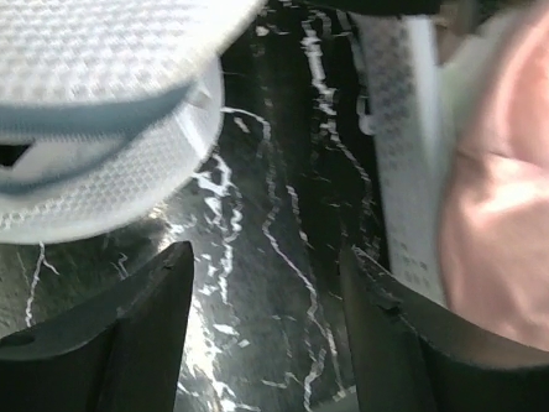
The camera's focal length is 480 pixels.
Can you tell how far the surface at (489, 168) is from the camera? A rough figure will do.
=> About 21 centimetres
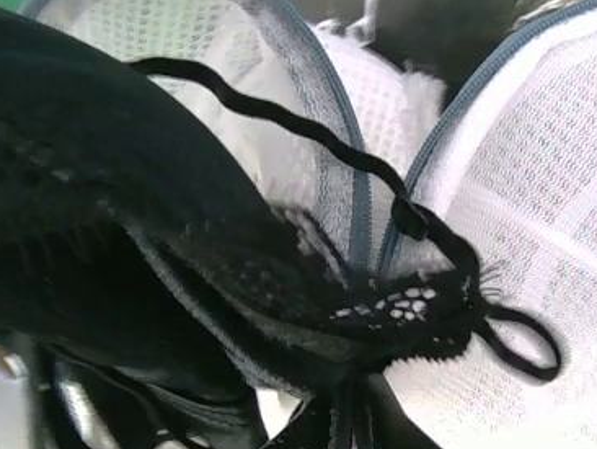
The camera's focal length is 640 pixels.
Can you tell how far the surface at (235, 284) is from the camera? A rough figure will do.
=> About 13 centimetres
